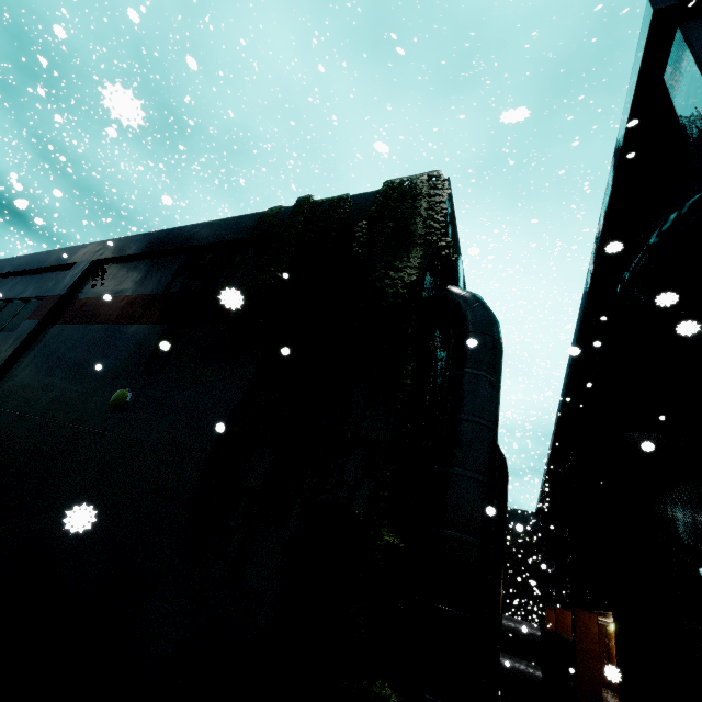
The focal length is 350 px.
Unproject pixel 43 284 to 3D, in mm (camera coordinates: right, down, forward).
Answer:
(-10731, -2315, 12242)

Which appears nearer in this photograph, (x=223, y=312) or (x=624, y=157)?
(x=223, y=312)

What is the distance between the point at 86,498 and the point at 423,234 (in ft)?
23.8

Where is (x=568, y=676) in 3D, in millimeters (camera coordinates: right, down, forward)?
(11873, 17735, 19141)

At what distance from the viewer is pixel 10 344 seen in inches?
389

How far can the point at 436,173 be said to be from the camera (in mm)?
6984

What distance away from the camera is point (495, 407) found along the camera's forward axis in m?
5.62

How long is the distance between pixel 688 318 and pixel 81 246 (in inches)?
650

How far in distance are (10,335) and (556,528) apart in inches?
1015

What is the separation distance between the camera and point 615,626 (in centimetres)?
1009

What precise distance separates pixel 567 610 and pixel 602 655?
11.1 m

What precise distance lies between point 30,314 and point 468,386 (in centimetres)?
1384

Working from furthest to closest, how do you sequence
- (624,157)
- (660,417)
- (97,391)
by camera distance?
1. (624,157)
2. (660,417)
3. (97,391)

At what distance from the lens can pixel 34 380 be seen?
8.70m

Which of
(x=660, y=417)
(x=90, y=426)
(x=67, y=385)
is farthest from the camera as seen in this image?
(x=660, y=417)

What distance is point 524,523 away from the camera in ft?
174

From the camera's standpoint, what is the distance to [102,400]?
284 inches

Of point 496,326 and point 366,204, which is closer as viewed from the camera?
point 496,326

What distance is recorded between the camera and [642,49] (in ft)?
25.2

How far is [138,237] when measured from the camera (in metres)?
10.9

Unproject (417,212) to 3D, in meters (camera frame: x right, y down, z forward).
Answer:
(1.21, -2.54, 6.43)

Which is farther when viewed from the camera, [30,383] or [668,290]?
[30,383]

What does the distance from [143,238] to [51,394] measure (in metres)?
5.23
